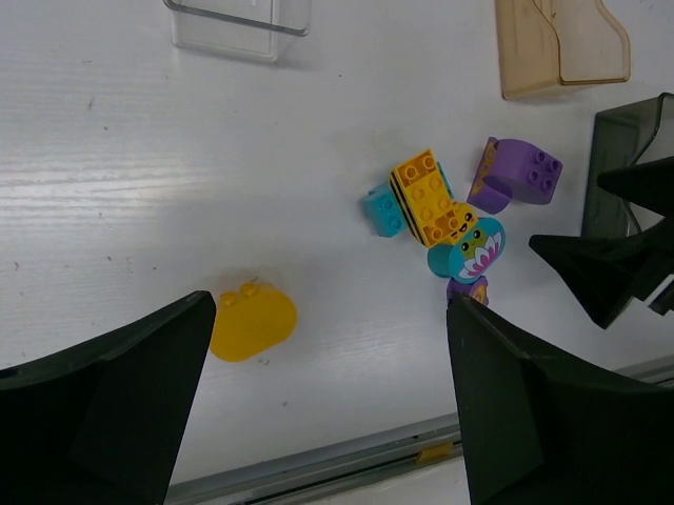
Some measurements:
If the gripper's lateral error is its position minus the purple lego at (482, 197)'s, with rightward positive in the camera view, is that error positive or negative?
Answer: Negative
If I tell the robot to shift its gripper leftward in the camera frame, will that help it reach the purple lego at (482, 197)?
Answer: No
